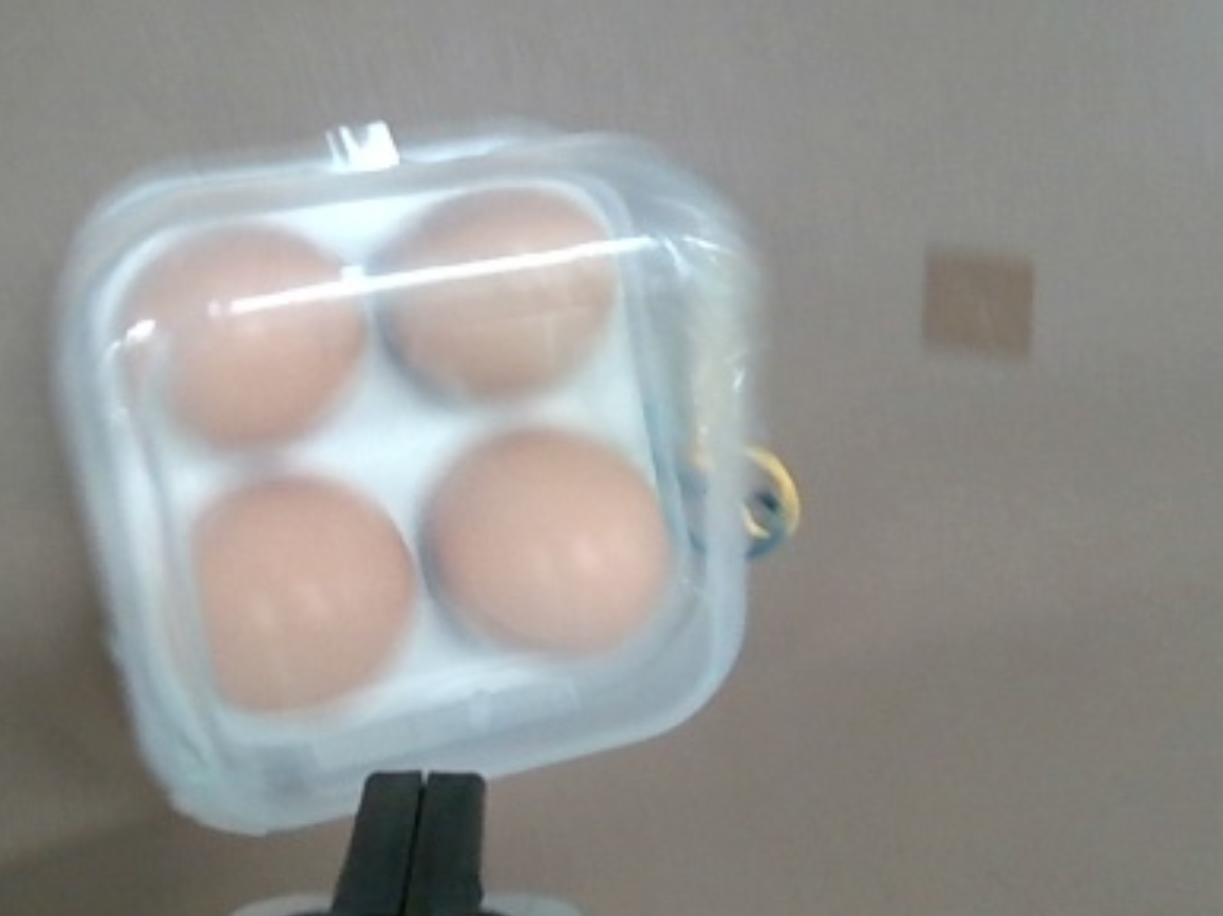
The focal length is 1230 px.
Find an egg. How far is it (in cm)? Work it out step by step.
Location: (546, 540)
Opposite edges: (429, 541), (666, 541)
Apparent size = 666 - 429 = 237 px
Physical size ~ 4.2 cm
Distance = focal length * physical size / apparent size = 1230 * 4.2 / 237 = 21.8 cm
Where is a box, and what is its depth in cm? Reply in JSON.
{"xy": [140, 689], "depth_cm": 21.3}
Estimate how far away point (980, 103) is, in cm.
28.7
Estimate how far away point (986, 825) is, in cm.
28.1
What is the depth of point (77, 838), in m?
0.231
